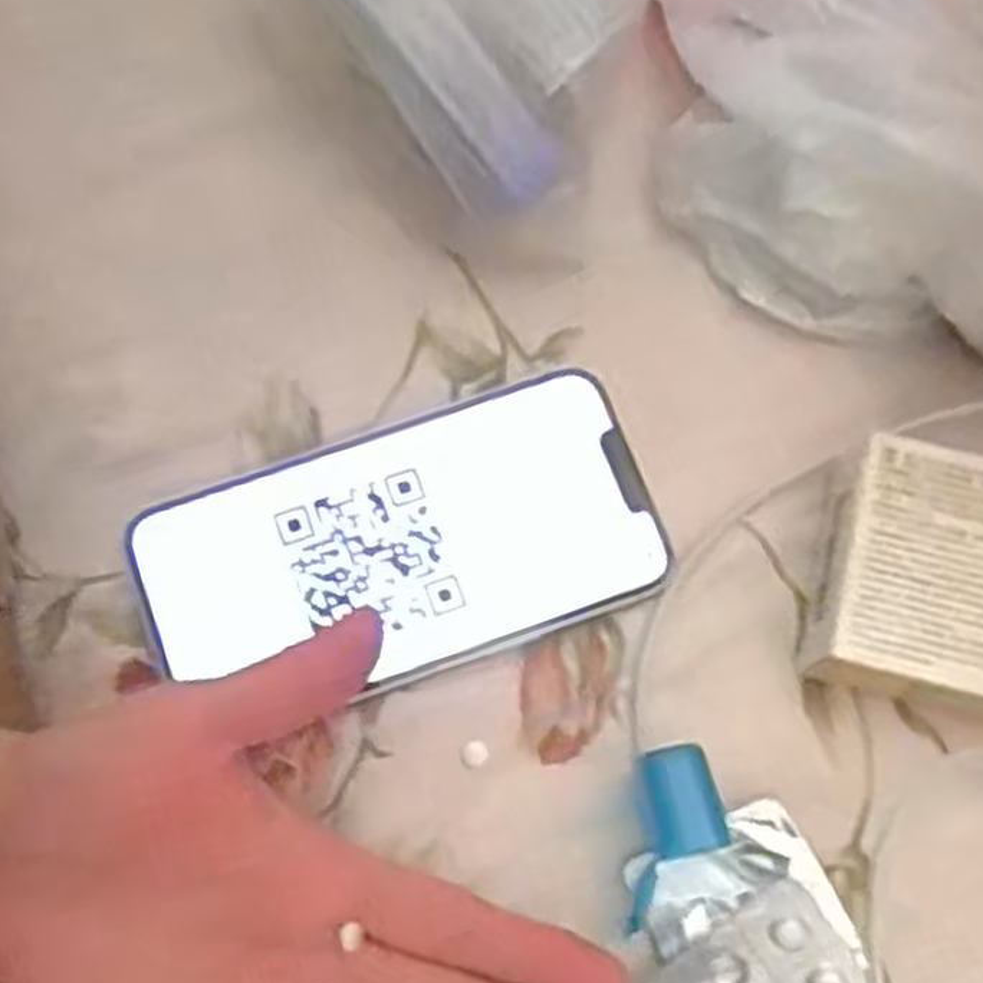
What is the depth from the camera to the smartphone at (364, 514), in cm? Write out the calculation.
Edges: (149, 644), (643, 475)
True size parallel to the image plane ~ 14.6 cm
Apparent size = sqrt((643 - 149)**2 + (644 - 475)**2) = 522 px
Focal length ~ 1110 px
Distance = focal length * true size / apparent size = 1110 * 14.6 / 522 = 31.0 cm
